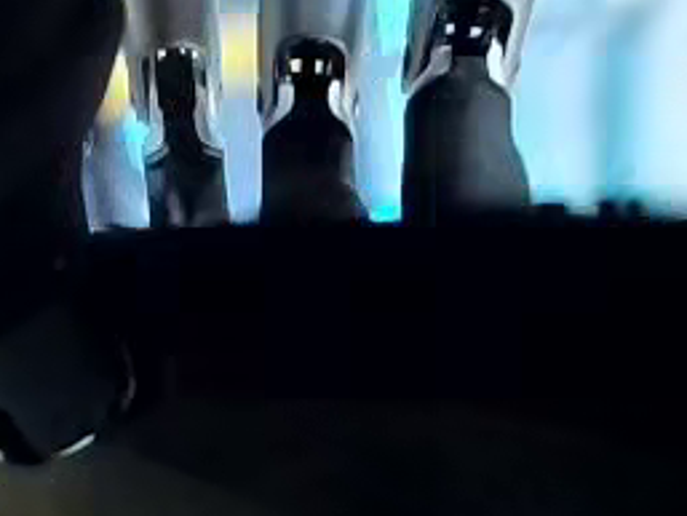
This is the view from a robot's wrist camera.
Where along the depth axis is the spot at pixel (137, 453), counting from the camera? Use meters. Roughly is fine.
approx. 0.11 m
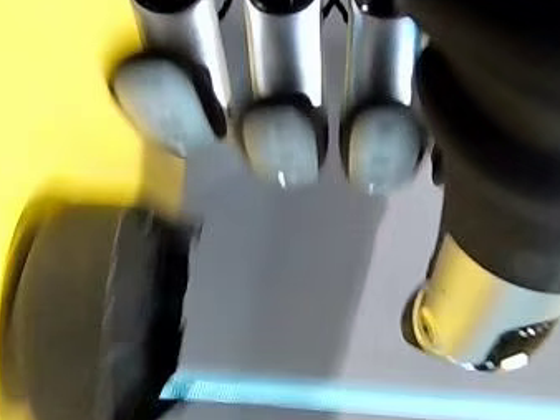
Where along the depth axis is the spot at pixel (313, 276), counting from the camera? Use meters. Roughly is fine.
approx. 0.82 m
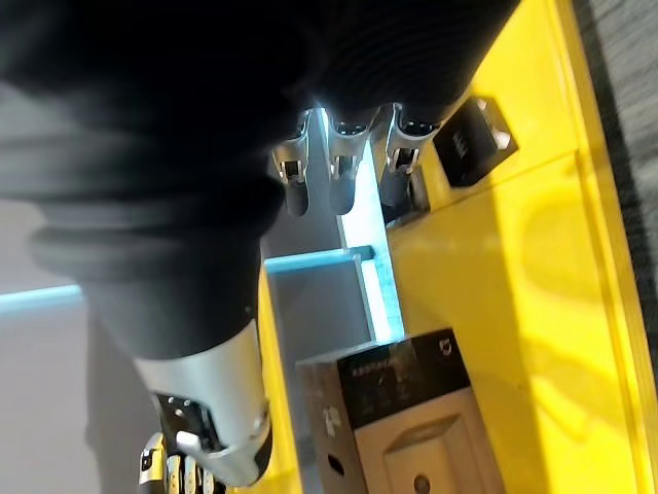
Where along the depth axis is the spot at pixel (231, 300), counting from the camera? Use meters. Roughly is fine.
approx. 0.07 m
